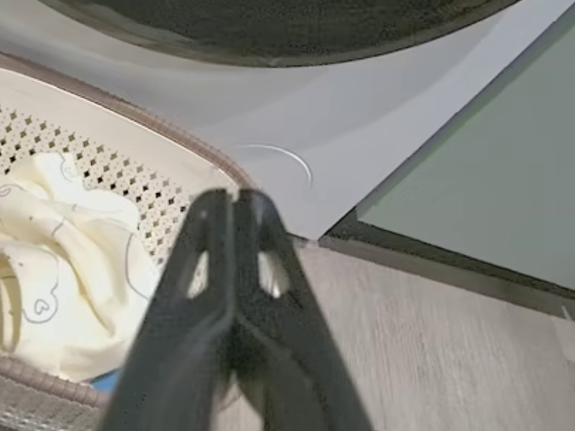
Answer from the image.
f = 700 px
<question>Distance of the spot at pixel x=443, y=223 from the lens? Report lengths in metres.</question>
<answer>approx. 0.740m</answer>
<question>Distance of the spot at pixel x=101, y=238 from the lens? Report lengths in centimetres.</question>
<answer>approx. 46.4cm</answer>
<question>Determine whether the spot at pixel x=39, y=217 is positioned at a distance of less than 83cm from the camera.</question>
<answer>yes</answer>
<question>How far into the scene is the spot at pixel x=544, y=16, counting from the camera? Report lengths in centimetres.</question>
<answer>approx. 51.3cm</answer>
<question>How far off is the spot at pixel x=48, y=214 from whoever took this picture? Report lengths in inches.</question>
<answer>approx. 18.8in</answer>
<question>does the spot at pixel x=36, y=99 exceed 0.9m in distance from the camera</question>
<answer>no</answer>
